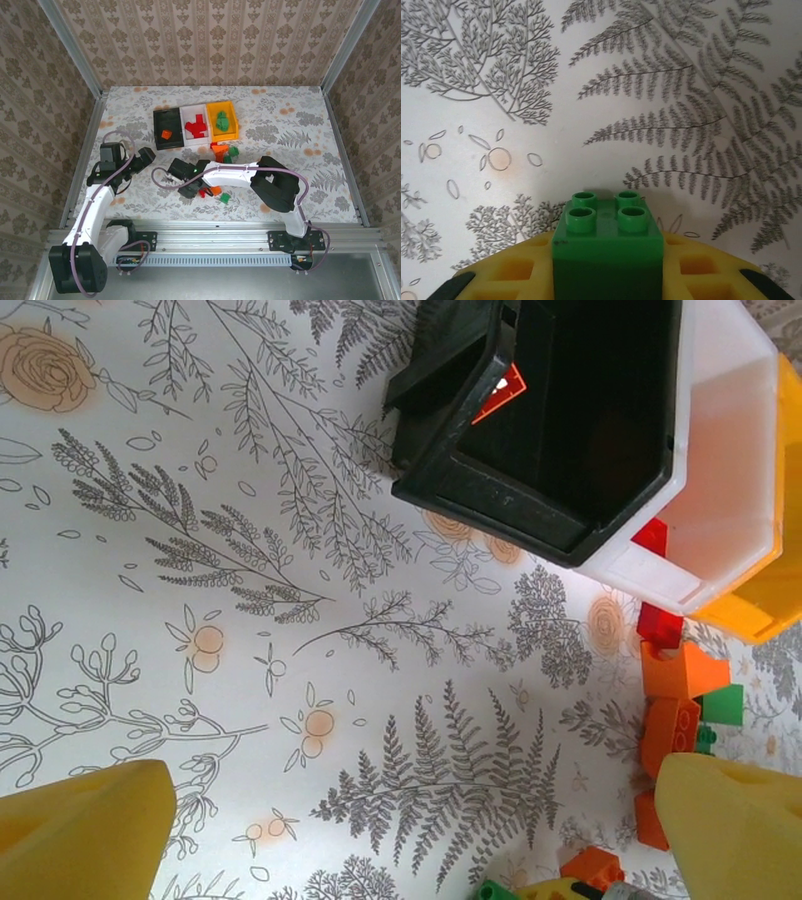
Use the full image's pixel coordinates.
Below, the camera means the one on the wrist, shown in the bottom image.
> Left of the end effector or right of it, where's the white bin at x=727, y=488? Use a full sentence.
To line up with the white bin at x=727, y=488, the gripper must shift right.
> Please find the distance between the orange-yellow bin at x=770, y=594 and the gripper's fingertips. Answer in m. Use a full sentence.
From the fingertips, the distance to the orange-yellow bin at x=770, y=594 comes to 0.416 meters.
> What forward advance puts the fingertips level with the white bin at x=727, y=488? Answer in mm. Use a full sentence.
Depth-wise, along the approach, the white bin at x=727, y=488 lies in front of the fingers by 250 millimeters.
